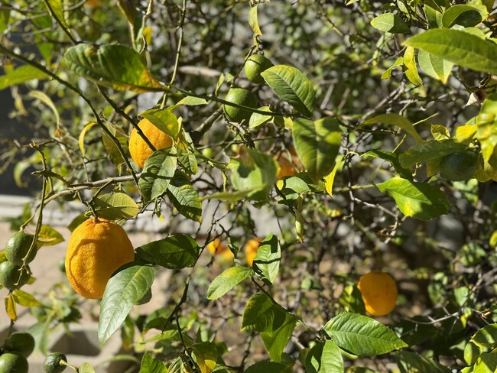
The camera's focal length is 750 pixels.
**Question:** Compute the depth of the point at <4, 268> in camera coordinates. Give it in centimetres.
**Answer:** 81.6

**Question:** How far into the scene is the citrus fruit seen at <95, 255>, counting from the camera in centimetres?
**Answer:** 74.7

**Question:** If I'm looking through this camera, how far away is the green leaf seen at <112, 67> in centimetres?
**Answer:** 58.4

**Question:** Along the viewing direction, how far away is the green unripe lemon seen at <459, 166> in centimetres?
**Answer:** 65.1

